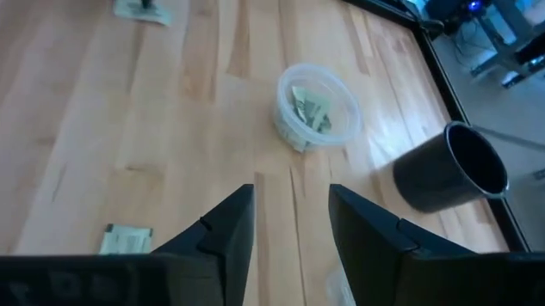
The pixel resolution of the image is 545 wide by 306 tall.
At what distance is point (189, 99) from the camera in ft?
0.996

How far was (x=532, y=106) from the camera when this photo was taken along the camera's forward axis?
10.232ft

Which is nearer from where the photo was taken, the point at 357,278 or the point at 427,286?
the point at 427,286

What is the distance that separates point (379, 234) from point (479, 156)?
1.244 ft

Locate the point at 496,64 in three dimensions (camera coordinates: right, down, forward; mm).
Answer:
(2278, -896, 2826)

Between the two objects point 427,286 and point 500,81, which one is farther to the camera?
point 500,81

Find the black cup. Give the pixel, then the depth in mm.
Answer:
[450, 167], 308 mm

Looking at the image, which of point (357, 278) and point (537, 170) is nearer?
point (357, 278)

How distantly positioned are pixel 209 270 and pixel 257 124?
0.280m

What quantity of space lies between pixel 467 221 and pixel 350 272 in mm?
417

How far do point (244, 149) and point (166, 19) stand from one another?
0.195 metres

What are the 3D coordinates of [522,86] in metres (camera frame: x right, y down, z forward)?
(2.959, -0.789, 3.294)

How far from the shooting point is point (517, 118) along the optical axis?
2831mm

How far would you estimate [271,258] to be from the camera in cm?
26.1

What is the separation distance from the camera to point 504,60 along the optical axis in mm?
2787

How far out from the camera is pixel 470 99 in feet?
8.557

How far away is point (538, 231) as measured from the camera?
2.041 metres

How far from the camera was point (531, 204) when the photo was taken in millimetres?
2181
